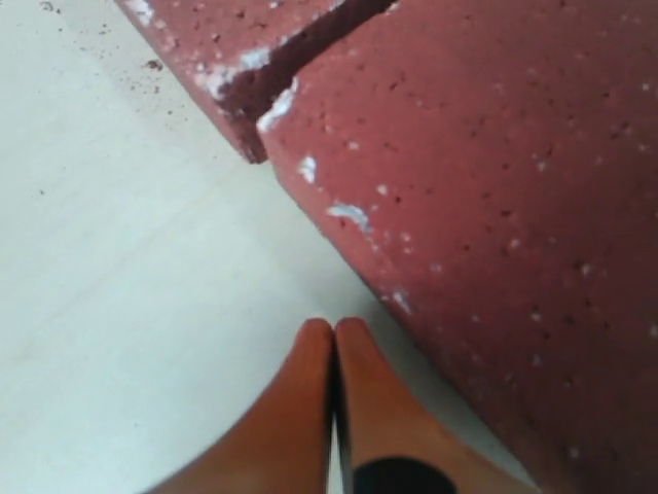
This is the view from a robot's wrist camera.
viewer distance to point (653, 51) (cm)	10.7
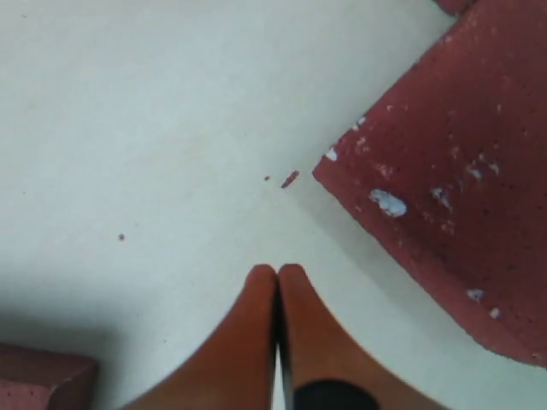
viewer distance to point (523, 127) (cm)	17.3
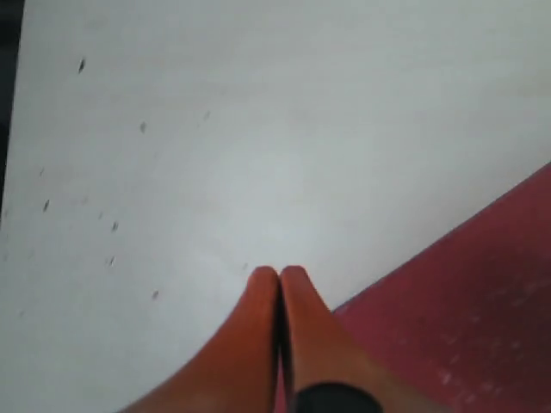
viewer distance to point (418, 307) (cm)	22.8
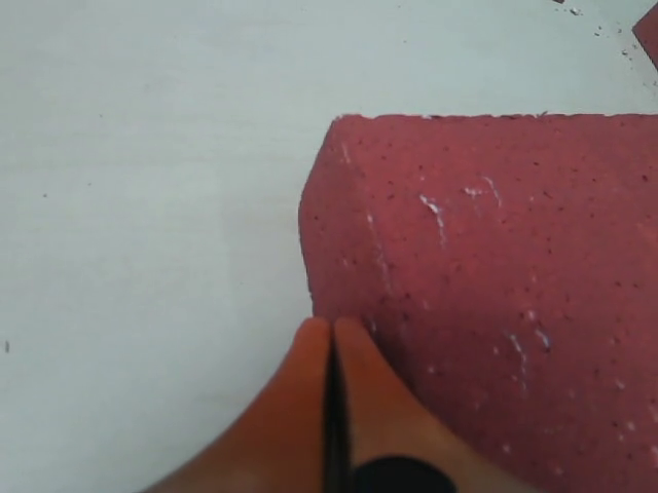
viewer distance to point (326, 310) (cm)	14.0
